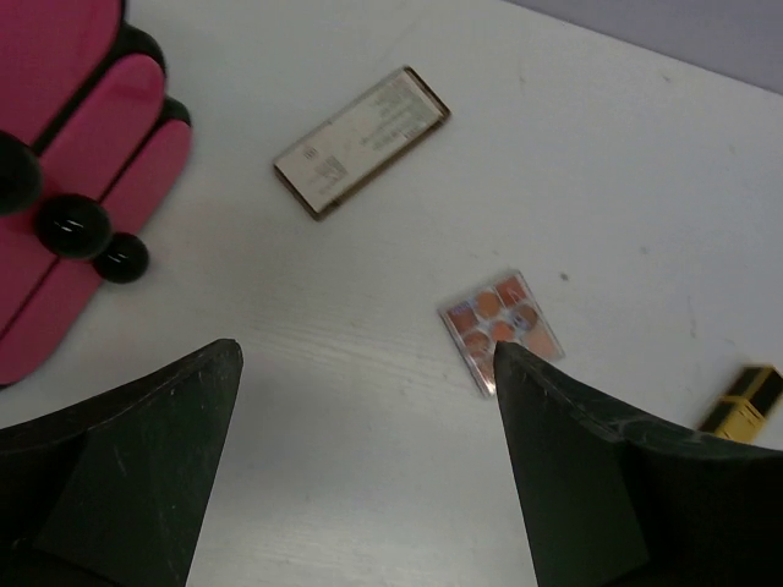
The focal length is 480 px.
<question>Ignore everything else; how wide is the grey compact?</question>
<answer>48 millimetres</answer>
<question>distance camera the black box</question>
<answer>343 millimetres</answer>
